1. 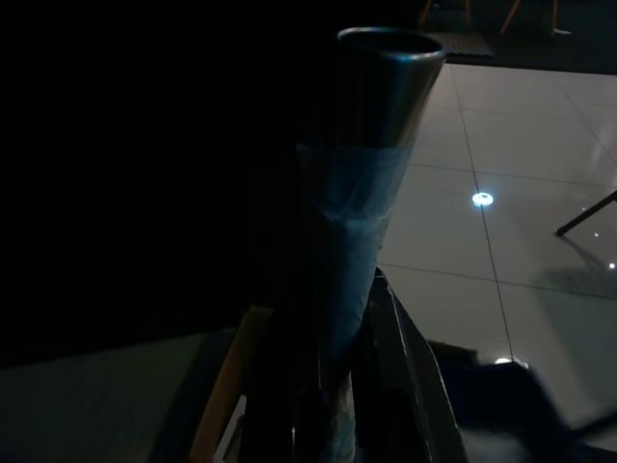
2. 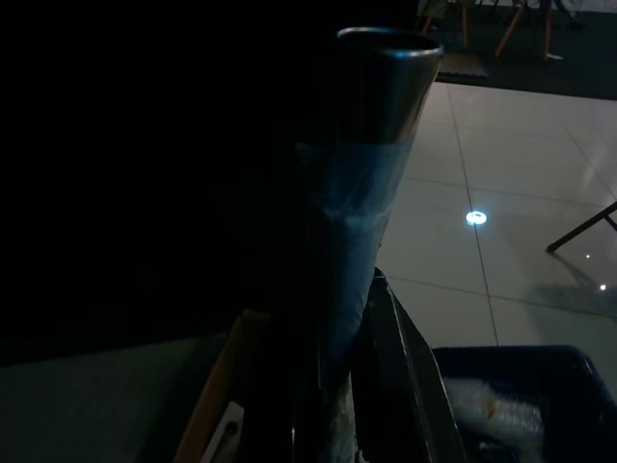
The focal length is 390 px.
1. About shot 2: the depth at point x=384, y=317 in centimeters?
Around 7.5 centimetres.
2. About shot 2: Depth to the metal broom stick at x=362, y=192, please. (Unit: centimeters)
Around 6.2 centimetres.
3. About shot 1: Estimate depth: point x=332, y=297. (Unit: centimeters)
Around 7.2 centimetres.
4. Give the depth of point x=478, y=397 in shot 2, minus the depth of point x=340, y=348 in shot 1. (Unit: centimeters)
51.6 centimetres.
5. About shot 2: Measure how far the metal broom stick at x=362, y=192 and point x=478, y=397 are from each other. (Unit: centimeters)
Around 64.1 centimetres.
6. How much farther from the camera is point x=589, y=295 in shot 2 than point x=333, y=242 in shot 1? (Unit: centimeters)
98.0 centimetres.
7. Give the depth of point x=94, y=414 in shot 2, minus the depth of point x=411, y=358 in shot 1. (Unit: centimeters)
71.8 centimetres.
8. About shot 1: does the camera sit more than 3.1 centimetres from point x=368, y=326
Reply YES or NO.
YES.
